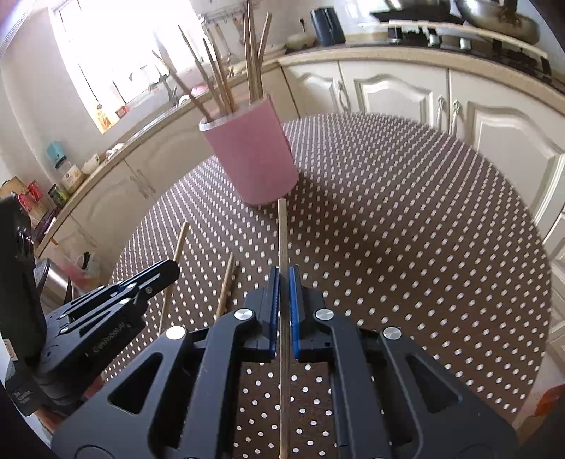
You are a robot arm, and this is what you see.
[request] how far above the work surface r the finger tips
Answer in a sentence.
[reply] I'd estimate 0.045 m.
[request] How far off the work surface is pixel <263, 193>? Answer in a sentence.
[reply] It's 0.016 m up.
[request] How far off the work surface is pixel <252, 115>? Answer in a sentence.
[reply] Its height is 0.102 m.
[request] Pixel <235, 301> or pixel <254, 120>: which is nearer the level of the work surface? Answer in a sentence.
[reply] It's pixel <235, 301>.
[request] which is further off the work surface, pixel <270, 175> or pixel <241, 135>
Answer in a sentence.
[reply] Pixel <241, 135> is higher.
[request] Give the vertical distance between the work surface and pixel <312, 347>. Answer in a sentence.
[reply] It's 0.083 m up.
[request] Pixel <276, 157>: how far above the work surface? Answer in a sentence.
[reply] It's 0.047 m up.
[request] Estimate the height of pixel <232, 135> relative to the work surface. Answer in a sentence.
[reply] It's 0.093 m up.
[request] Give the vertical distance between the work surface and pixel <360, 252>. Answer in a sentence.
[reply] It's 0.000 m up.
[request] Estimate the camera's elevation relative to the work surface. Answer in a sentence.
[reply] It's 0.157 m up.
